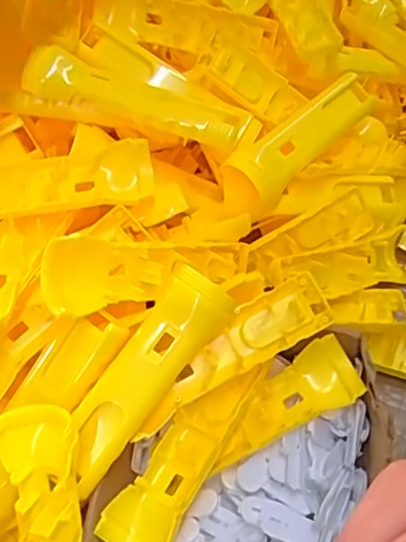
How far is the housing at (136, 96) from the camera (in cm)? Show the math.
Opposite edges: (25, 64), (244, 137)
Real span ≈ 18.3 cm
Apparent span = sqrt((244 - 25)^2 + (137 - 64)^2) = 231 px
Focal length ≈ 570 px
Distance from the camera = focal length * real span / apparent span = 570 * 18.3 / 231 = 45.2 cm
